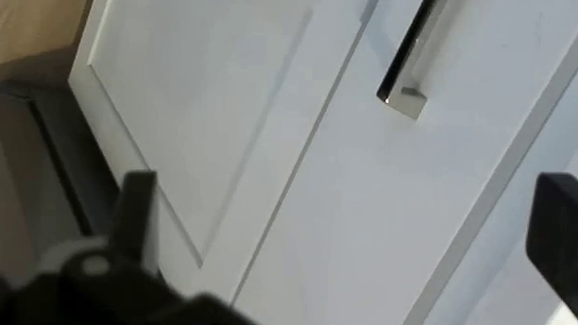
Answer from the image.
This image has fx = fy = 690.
I'd like the distance from the camera to point (321, 99). [millimetres]
551 millimeters
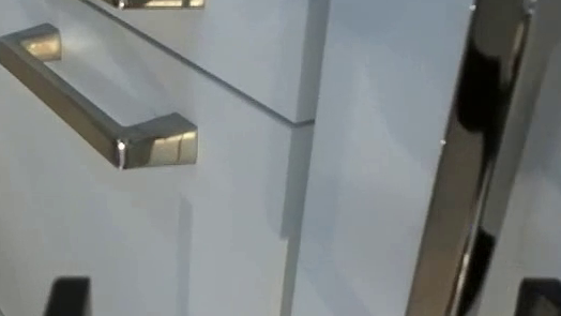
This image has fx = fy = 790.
I'd like the distance from the camera to point (41, 156). [millimetres]
461 millimeters
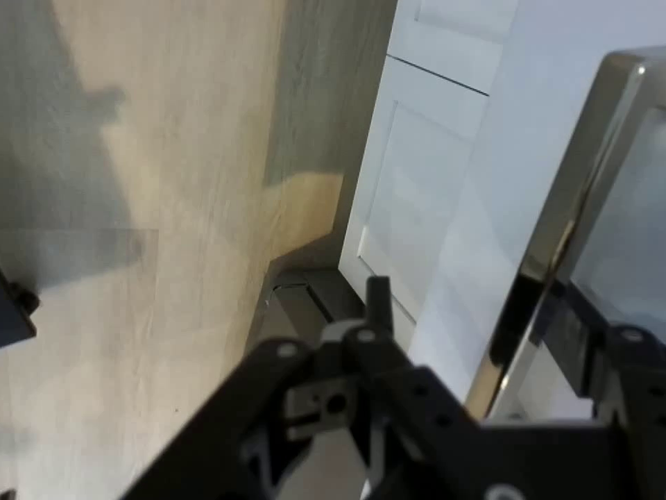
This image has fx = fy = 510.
I'd like the distance from the camera to point (300, 332). [millimetres]
839 millimeters
